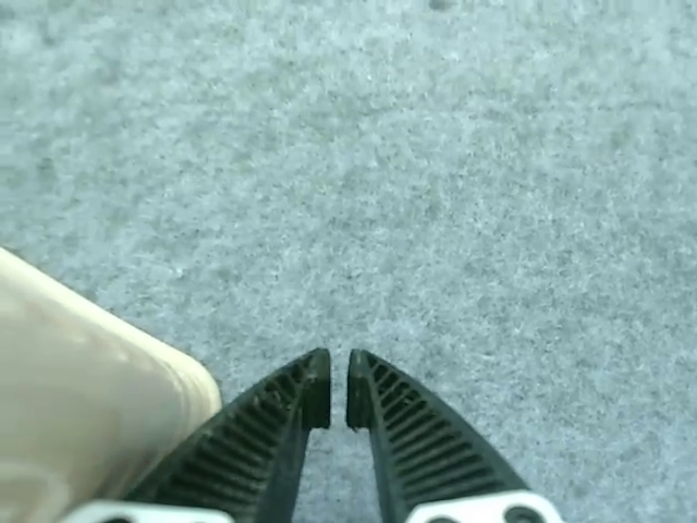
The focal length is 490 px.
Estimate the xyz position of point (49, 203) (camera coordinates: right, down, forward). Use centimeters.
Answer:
(-8.9, -1.7, 14.0)

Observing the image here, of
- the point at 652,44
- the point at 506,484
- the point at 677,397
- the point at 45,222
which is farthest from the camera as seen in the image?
the point at 652,44

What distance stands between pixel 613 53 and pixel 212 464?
0.19 m

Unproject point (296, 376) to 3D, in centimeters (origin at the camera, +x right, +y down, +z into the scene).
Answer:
(-1.5, 2.6, 11.4)

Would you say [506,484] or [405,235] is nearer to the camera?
[506,484]

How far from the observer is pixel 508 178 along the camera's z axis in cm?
16.5

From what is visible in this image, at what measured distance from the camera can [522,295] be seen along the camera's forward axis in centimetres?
15.8

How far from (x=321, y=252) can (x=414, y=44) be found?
3.17 inches

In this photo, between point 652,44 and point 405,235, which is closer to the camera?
point 405,235

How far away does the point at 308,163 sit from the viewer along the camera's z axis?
155 mm

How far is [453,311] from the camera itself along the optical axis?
0.502ft

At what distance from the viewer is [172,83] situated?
0.15 m

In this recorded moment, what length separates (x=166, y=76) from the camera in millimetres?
153

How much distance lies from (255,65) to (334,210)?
0.05 m

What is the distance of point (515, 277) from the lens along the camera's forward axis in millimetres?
159

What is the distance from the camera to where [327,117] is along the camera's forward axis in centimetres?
15.9

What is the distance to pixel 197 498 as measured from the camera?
0.256 feet

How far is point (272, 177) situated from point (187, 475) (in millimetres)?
93

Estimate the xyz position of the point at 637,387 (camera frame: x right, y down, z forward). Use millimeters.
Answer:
(89, 40, 159)

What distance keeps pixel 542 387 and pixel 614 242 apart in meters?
0.06

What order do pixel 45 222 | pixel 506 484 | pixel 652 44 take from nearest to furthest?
1. pixel 506 484
2. pixel 45 222
3. pixel 652 44

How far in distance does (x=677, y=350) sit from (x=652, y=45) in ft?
0.37

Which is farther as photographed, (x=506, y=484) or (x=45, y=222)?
(x=45, y=222)
